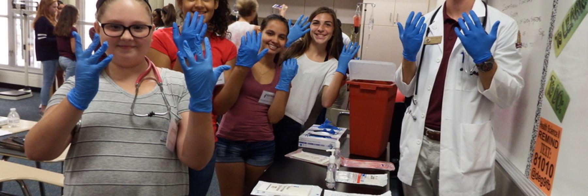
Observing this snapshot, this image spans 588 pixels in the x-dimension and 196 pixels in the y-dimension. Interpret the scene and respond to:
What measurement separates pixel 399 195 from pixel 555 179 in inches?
66.2

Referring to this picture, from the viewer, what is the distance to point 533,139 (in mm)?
1543

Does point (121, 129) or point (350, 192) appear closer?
point (121, 129)

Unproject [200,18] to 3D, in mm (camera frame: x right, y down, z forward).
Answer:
(-322, -273, 1371)

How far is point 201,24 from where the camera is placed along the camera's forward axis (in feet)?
4.43

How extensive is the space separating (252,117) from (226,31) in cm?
45

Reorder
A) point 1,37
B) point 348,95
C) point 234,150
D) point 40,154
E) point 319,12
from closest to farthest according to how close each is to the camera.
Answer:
point 40,154, point 234,150, point 319,12, point 348,95, point 1,37

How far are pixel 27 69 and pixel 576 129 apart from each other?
24.7 feet

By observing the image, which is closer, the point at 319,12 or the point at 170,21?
the point at 319,12

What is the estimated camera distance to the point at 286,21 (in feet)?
7.12

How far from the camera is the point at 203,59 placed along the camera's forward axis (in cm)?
104

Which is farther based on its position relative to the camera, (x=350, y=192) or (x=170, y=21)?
(x=170, y=21)

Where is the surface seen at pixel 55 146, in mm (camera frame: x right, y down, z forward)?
(-597, 122, 1002)

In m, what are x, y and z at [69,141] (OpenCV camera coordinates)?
(-0.59, 0.11, 1.04)

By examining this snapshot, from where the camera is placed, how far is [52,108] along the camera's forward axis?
1.01m

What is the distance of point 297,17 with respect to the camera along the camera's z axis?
6340 millimetres

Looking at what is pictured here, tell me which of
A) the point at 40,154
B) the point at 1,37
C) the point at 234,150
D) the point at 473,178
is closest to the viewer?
the point at 40,154

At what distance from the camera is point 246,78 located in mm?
2035

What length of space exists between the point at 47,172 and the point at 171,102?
1.35 metres

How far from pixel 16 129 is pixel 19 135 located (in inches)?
3.5

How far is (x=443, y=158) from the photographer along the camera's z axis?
1.57 m

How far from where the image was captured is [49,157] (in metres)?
1.03

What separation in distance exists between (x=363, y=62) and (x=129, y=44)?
1.39 meters
